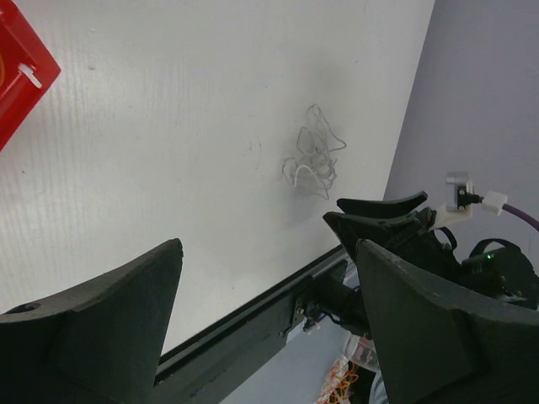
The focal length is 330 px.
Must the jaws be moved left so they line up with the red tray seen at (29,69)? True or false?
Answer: True.
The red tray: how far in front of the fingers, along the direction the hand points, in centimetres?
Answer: For the fingertips to be even with the red tray, the arm must advance 7.6 centimetres.
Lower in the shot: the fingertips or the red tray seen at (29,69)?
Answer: In the shot, the fingertips appear lower than the red tray seen at (29,69).
